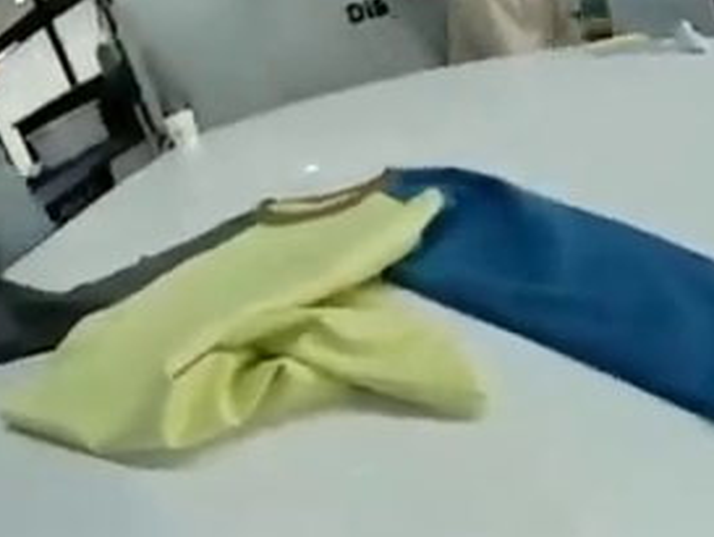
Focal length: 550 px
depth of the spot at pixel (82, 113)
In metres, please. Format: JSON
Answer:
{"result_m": 2.753}
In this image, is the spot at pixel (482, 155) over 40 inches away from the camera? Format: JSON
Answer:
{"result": false}
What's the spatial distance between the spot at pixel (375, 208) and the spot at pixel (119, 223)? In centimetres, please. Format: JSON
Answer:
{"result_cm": 48.5}
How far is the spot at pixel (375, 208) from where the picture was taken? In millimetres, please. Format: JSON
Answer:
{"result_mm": 454}
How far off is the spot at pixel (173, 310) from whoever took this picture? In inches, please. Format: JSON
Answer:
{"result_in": 15.8}
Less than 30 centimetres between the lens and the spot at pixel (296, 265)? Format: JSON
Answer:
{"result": false}
